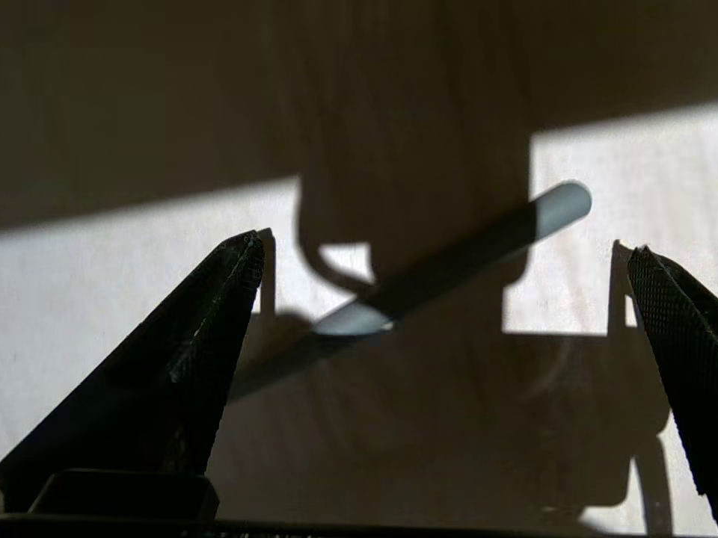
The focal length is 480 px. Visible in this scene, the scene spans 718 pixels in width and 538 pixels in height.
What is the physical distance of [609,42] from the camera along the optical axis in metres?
0.12

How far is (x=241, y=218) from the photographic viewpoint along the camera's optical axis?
0.465ft

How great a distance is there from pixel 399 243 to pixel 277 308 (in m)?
0.04

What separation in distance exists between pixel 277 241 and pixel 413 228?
0.129 feet

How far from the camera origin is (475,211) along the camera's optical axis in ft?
0.43

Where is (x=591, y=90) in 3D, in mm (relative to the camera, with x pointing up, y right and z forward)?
(48, 62, 124)

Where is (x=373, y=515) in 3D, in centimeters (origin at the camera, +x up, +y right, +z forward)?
(-7.6, 0.4, 14.7)

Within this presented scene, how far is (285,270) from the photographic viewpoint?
0.466 ft

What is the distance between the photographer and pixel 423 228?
135mm

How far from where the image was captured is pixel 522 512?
0.464ft

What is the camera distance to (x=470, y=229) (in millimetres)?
133

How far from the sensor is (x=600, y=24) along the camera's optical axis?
0.12 m

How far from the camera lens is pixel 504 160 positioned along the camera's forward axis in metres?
0.13

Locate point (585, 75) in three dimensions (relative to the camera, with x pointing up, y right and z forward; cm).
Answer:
(5.2, 6.0, 12.3)

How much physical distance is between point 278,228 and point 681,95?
0.381 ft

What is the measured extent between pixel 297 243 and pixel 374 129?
0.04 m
